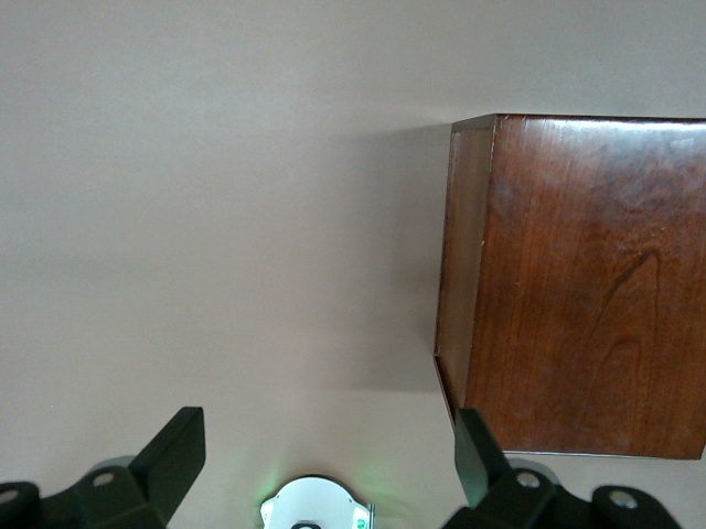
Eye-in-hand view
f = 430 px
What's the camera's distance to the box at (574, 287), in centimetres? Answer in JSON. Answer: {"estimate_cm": 40.1}
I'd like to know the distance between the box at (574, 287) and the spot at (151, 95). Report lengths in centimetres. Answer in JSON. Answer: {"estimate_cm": 56.7}
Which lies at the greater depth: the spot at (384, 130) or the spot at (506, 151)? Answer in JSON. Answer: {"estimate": "spot at (384, 130)"}
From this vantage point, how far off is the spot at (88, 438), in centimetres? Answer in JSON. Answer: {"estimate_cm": 73.2}
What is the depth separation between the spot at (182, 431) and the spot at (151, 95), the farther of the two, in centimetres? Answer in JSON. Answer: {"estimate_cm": 43.8}
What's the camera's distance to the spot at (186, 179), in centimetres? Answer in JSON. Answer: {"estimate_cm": 60.0}
